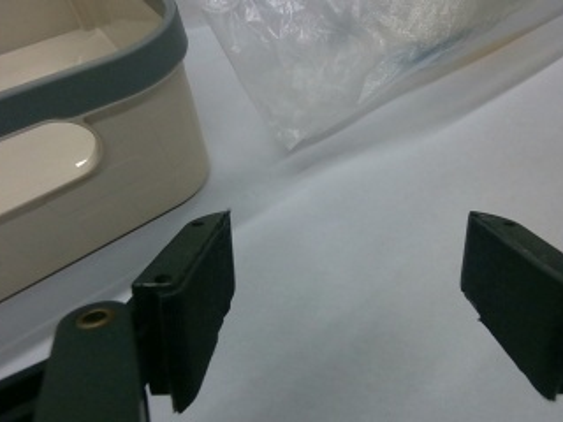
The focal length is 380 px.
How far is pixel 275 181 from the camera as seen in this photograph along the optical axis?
21.6 centimetres

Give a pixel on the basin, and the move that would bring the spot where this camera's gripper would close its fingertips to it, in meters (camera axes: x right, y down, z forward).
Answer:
[60,176], offset (-0.108, -0.021, 0.048)

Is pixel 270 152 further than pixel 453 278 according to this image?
Yes

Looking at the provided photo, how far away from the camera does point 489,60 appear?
10.36 inches

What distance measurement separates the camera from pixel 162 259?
8.0 cm

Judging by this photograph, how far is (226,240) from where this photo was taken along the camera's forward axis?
0.315ft

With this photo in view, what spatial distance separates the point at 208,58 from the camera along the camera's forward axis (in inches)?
11.95

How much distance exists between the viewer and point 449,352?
146 millimetres

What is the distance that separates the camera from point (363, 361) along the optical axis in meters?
0.15

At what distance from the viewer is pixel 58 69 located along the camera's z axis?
311 millimetres

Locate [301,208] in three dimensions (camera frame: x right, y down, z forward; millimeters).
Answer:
(11, -1, 202)

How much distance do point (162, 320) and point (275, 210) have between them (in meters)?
0.14

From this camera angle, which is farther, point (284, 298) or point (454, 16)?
point (454, 16)

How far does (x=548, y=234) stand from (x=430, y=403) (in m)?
0.10

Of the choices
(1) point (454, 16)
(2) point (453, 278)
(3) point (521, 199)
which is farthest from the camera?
(1) point (454, 16)

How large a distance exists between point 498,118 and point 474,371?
0.16 m

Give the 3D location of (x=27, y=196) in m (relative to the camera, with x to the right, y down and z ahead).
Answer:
(-0.098, -0.006, 0.157)
